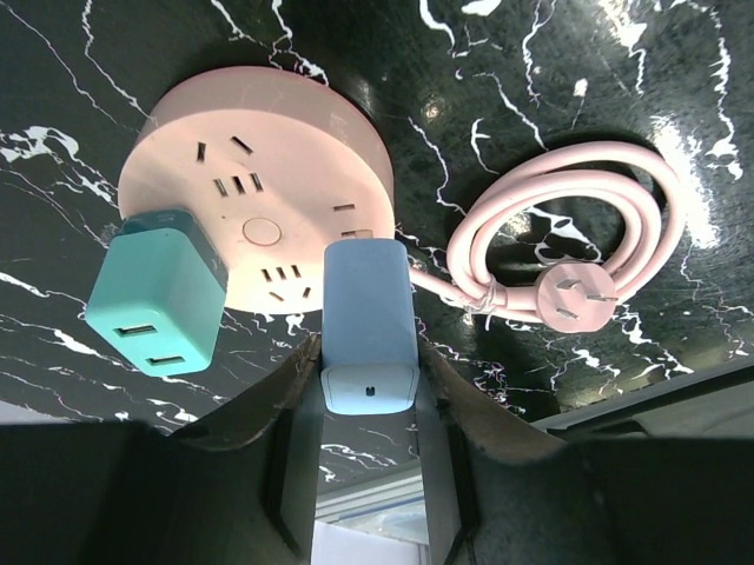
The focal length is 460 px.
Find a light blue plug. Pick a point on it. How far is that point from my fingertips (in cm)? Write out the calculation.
Where the fingertips would meet: at (372, 346), depth ≈ 14.9 cm
Light blue plug: at (370, 350), depth ≈ 12.2 cm
Forward = object depth − fingertip depth = 12.2 − 14.9 = -2.7 cm
Right of the fingertips ≈ 0.0 cm
Down from the fingertips ≈ -0.3 cm
Distance = √(forward² + right² + down²) = √((-2.7)² + 0.0² + (-0.3)²) = 2.7 cm
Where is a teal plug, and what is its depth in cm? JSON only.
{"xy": [156, 305], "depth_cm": 13.4}
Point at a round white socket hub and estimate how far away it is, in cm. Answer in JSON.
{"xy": [265, 153], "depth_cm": 14.6}
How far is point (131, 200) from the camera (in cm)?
15.8
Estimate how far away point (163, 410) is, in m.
0.344
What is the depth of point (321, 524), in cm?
60.3
